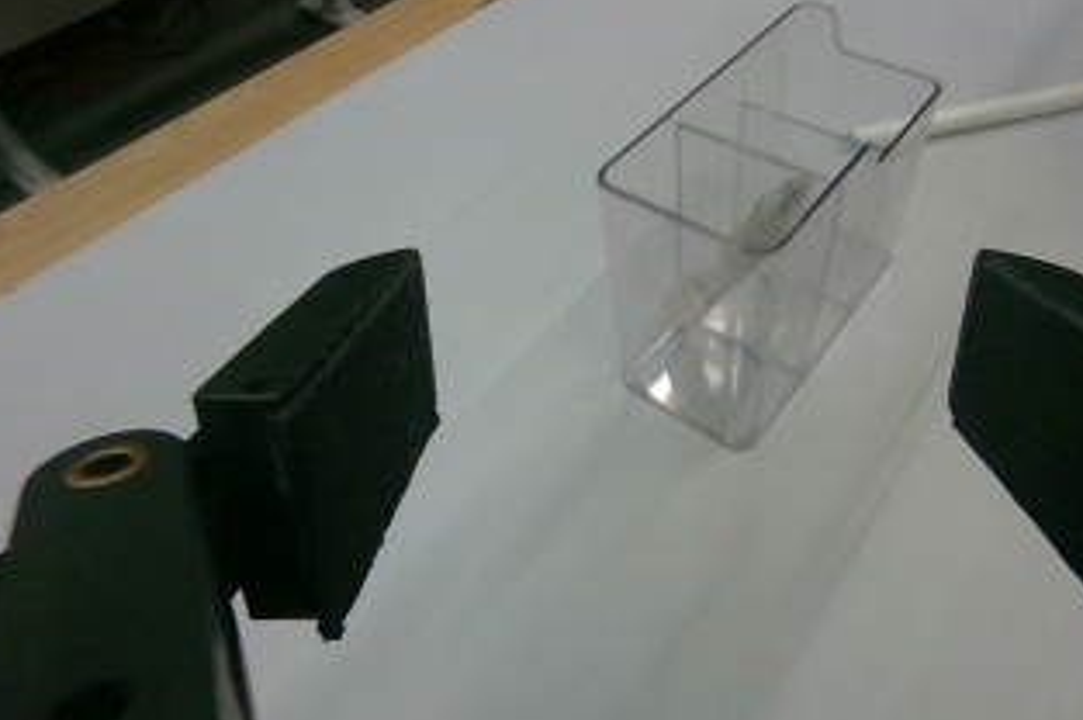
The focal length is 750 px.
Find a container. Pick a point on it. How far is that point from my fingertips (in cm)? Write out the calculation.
Where the fingertips would meet: pixel (673, 299), depth ≈ 10.8 cm
Container: pixel (766, 247), depth ≈ 20.1 cm
Ahead = object depth - fingertip depth = 20.1 - 10.8 = 9.3 cm
Right of the fingertips ≈ 2.9 cm
Down from the fingertips ≈ -1.8 cm
Distance = sqrt(ahead^2 + right^2 + down^2) = sqrt(9.3^2 + 2.9^2 + (-1.8)^2) = 9.9 cm
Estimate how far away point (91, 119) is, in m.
1.71
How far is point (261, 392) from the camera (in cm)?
7.1
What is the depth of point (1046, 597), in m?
0.24
